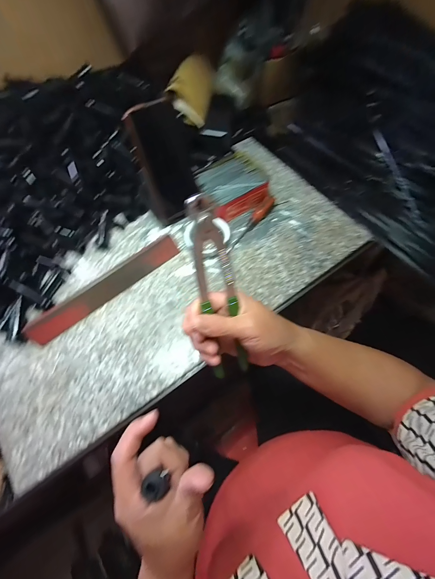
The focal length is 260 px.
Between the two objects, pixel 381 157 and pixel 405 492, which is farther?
pixel 381 157

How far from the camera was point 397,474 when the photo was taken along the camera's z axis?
219 millimetres

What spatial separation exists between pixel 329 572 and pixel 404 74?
742 millimetres

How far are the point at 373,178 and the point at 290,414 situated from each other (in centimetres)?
47.4

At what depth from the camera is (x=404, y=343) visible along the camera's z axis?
1.174 meters

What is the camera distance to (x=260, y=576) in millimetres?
212

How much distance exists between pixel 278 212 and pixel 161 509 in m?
0.464

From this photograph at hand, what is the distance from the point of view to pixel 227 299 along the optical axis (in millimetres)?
271

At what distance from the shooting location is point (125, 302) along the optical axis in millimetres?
422

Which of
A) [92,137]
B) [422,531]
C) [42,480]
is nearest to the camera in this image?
[422,531]

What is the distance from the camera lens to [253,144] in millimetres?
596

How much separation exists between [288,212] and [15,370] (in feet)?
1.690

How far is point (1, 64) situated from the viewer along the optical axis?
1.514 feet

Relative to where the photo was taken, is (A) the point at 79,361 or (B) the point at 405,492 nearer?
(B) the point at 405,492

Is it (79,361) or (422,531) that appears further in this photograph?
(79,361)

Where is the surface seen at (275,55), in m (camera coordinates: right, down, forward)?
(0.132, -0.536, 0.599)

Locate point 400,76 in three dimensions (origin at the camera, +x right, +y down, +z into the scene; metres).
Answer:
(0.351, -0.410, 0.503)

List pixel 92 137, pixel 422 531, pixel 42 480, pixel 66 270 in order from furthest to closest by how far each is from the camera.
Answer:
pixel 92 137
pixel 66 270
pixel 42 480
pixel 422 531

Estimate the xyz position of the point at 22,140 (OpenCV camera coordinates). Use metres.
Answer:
(-0.343, -0.261, 0.459)

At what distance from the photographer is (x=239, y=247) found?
46.4 centimetres

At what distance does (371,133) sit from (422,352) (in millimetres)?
1019

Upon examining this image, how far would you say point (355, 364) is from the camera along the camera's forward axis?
299mm
